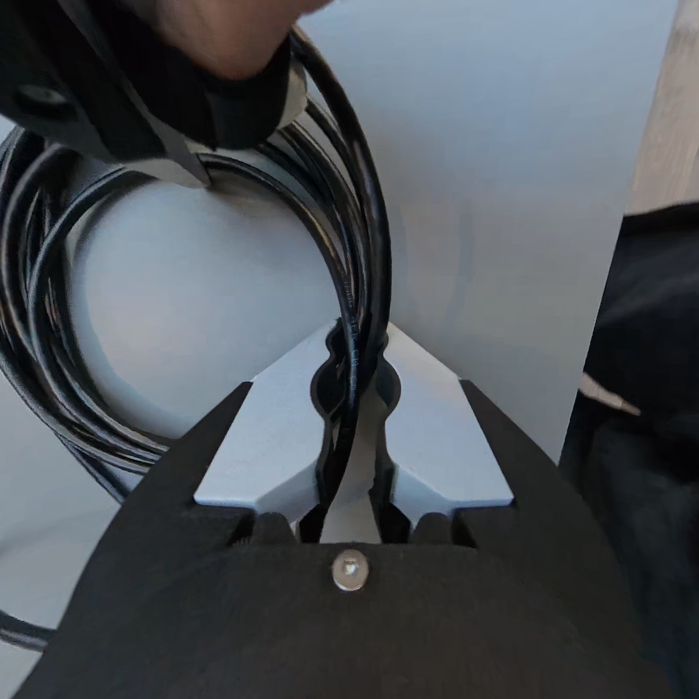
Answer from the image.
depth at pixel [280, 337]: 15.9 centimeters.
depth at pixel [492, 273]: 14.7 centimeters.
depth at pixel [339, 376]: 13.9 centimeters.
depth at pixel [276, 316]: 15.7 centimeters.
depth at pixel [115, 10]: 5.8 centimeters.
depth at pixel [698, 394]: 21.1 centimeters.
